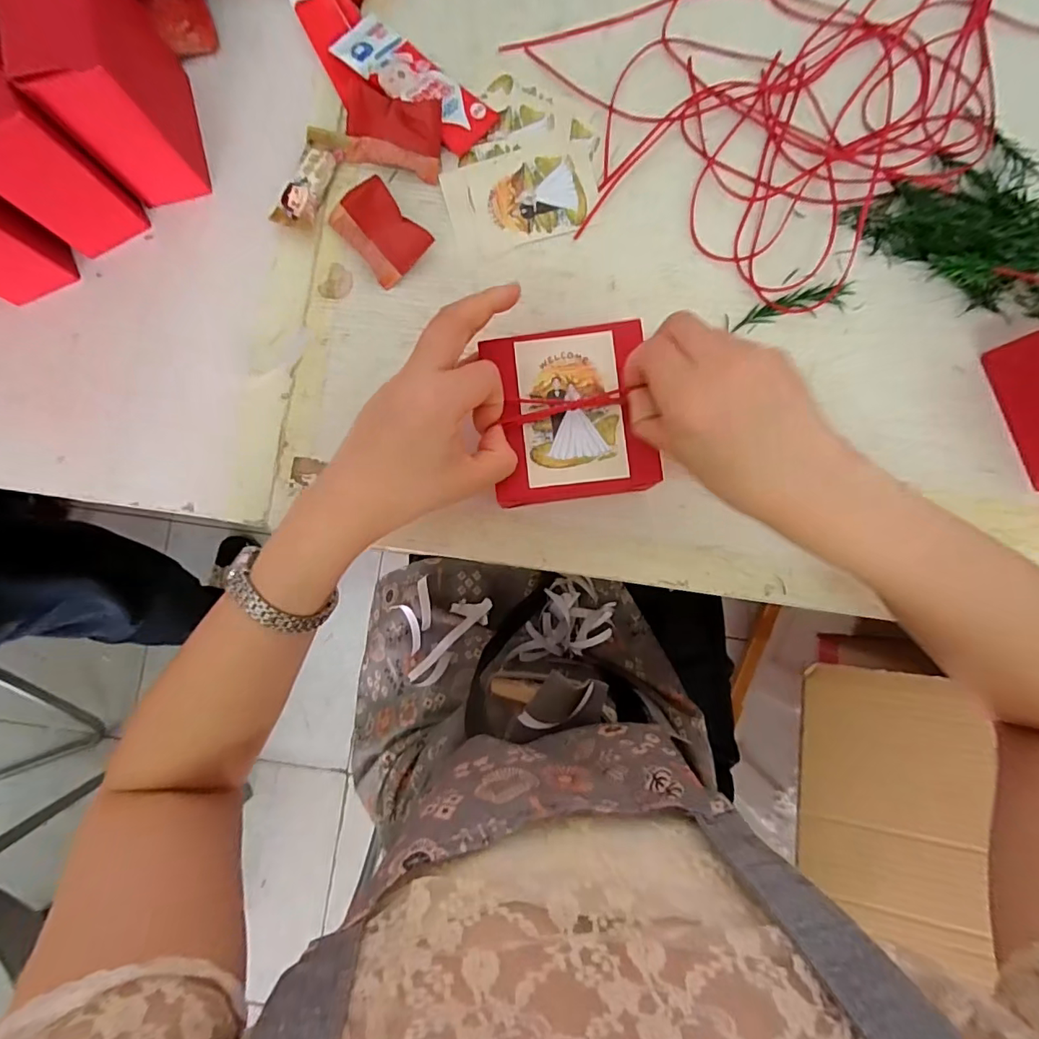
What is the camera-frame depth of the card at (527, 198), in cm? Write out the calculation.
Edges: (450, 219), (594, 177)
Physical size across the view ≈ 10.8 cm
Size in pixels = √((594 - 450)² + (219 - 177)²) = 150 px
Focal length ≈ 520 px
Distance from the camera = focal length · physical size / size in pixels = 520 · 10.8 / 150 = 37.4 cm
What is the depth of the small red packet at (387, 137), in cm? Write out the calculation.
Edges: (346, 117), (441, 143)
Physical size across the view ≈ 6.9 cm
Size in pixels = √((441 - 346)² + (143 - 117)²) = 98 px
Distance from the camera = focal length · physical size / size in pixels = 520 · 6.9 / 98 = 36.6 cm
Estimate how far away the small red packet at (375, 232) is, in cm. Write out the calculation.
Edges: (346, 193), (413, 267)
Physical size across the view ≈ 7.0 cm
Size in pixels = √((413 - 346)² + (267 - 193)²) = 100 px
Distance from the camera = focal length · physical size / size in pixels = 520 · 7.0 / 100 = 36.4 cm
